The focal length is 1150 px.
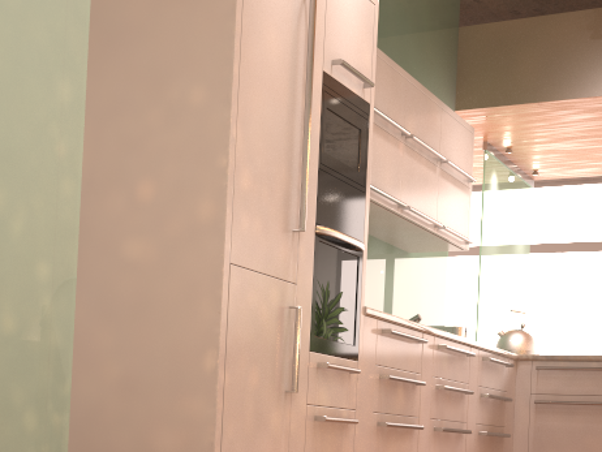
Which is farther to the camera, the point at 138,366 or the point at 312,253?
the point at 312,253

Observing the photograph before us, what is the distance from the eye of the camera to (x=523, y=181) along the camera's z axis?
9787 millimetres

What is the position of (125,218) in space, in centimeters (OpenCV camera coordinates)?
(-61, -3, 404)

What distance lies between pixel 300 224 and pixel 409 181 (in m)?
2.09

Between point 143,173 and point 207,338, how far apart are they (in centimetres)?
64

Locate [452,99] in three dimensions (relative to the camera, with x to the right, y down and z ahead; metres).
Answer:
(1.02, -0.83, 8.13)

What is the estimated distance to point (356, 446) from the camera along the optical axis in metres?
4.76

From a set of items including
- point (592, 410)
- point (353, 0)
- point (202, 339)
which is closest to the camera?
point (202, 339)

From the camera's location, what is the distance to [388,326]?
16.8ft

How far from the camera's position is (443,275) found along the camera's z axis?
7.89 m

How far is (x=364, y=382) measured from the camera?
4.85 meters

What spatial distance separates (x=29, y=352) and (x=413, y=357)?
153 inches

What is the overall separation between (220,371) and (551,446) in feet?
11.5

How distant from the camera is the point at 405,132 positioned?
20.1 ft

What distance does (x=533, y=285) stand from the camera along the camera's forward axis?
1220 cm

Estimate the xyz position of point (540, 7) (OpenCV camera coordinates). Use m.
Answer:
(1.64, -1.48, 8.44)

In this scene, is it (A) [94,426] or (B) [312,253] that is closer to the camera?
(A) [94,426]

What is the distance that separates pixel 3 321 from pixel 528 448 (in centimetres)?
561

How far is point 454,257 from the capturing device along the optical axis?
12646 mm

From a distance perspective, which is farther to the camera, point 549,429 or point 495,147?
point 495,147

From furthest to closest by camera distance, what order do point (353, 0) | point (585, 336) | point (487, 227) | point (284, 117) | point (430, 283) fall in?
point (585, 336), point (487, 227), point (430, 283), point (353, 0), point (284, 117)

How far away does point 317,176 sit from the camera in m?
4.51

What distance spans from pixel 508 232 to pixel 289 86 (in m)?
5.38
